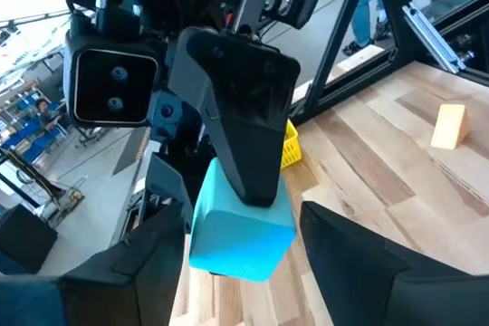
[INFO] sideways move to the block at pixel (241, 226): Left by 0.3 centimetres.
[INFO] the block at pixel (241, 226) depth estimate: 9.2 centimetres.
